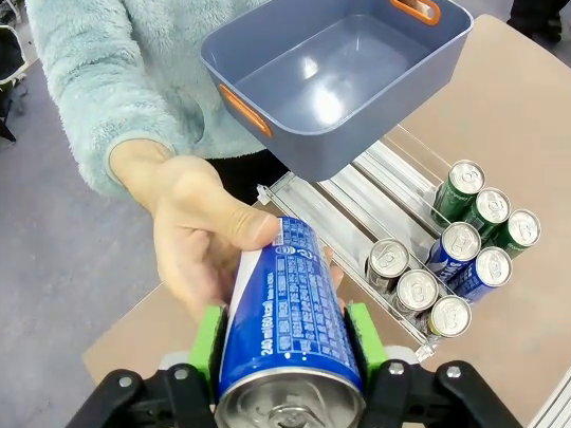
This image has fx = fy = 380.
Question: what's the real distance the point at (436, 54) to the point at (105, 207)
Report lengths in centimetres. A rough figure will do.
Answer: Around 177 cm, point to point.

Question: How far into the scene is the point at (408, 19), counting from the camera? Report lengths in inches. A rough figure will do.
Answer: The point at (408, 19) sits about 17 in away.

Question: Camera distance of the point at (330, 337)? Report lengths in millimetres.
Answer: About 115 mm.

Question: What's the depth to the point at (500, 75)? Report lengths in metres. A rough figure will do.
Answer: It's roughly 0.70 m from the lens.

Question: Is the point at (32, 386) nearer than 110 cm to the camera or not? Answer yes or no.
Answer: no

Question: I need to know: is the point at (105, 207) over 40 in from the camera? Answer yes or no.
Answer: yes

